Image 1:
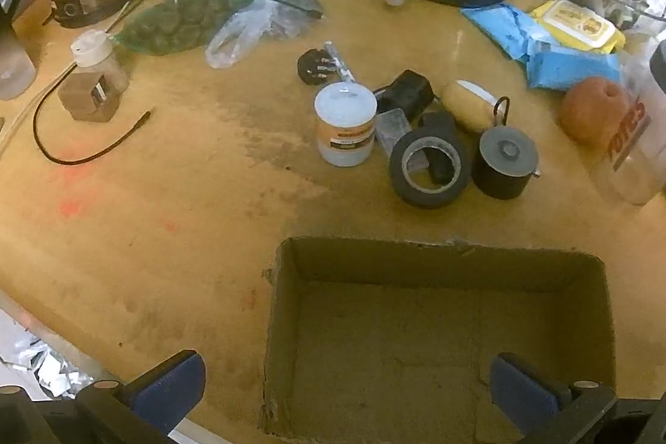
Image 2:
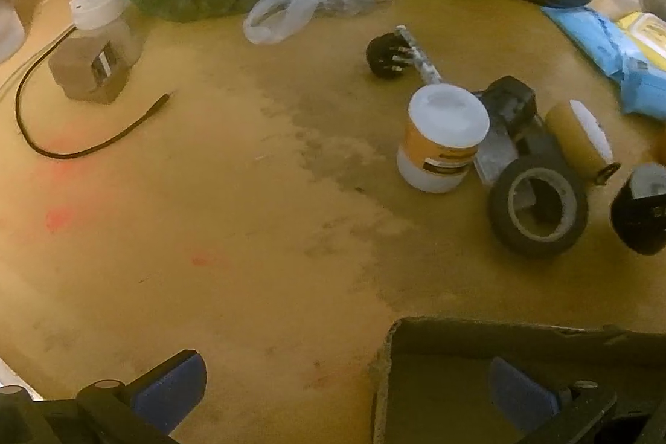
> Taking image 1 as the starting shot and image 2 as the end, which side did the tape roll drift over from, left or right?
left
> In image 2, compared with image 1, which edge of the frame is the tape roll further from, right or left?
left
